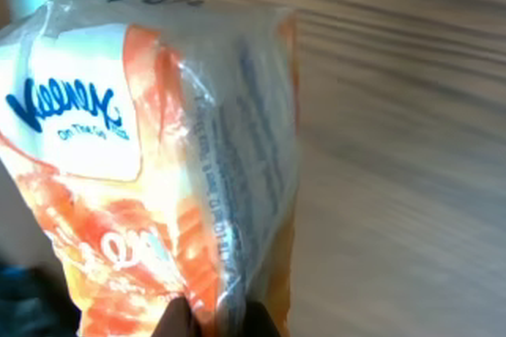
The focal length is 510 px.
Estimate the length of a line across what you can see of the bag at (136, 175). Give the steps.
Real span ≈ 5.2 cm
Endpoints: (14, 178), (296, 173)
Apparent span = √((296 - 14)² + (178 - 173)²) = 282 px
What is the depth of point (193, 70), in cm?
7.1
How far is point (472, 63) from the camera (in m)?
0.166
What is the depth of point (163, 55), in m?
0.071
